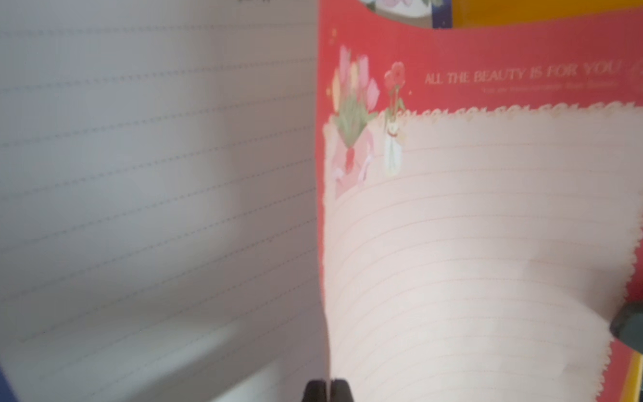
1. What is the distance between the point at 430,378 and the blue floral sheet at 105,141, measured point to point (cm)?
Approx. 14.0 cm.
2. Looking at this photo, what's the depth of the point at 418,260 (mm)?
Approx. 126 mm.
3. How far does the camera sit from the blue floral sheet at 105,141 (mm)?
Approx. 71 mm.
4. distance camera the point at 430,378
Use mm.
Approx. 135 mm.
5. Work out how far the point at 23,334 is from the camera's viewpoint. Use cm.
Approx. 6.8 cm.
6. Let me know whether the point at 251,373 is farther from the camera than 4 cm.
Yep.
